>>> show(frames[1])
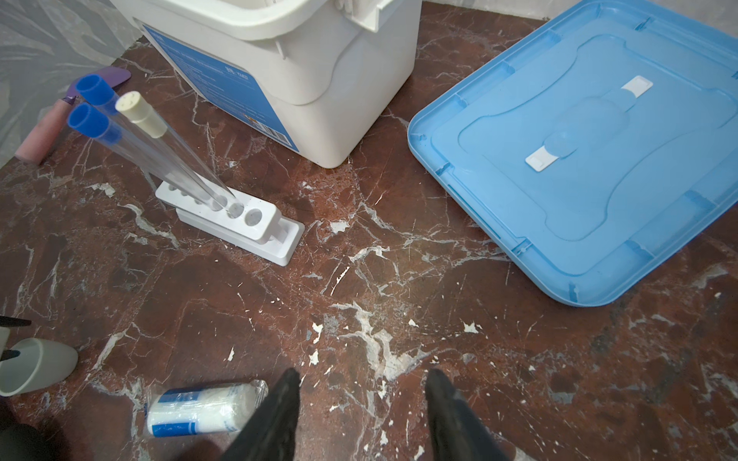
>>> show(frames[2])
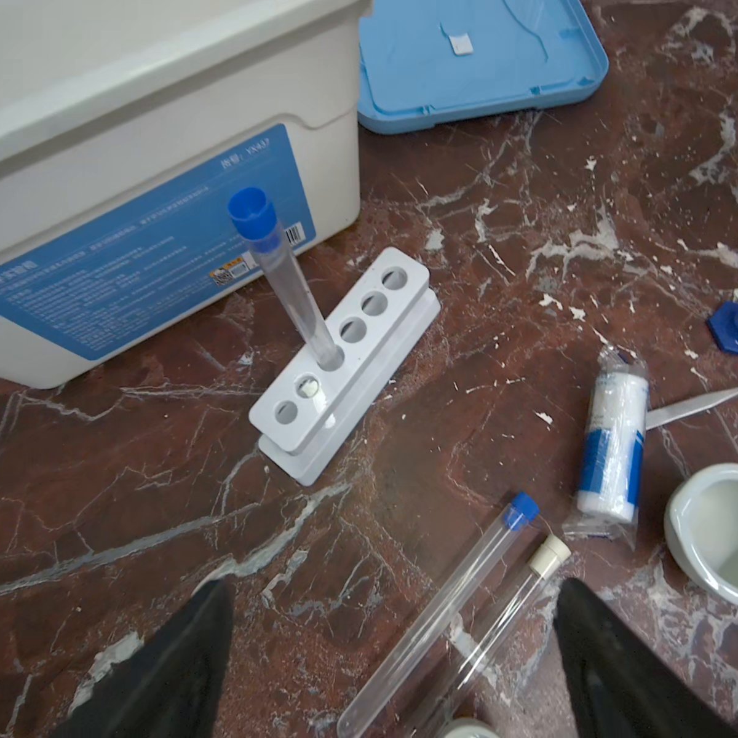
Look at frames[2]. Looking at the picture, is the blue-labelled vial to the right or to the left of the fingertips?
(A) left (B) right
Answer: B
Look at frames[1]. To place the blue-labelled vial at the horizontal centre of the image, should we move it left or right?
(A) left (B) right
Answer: B
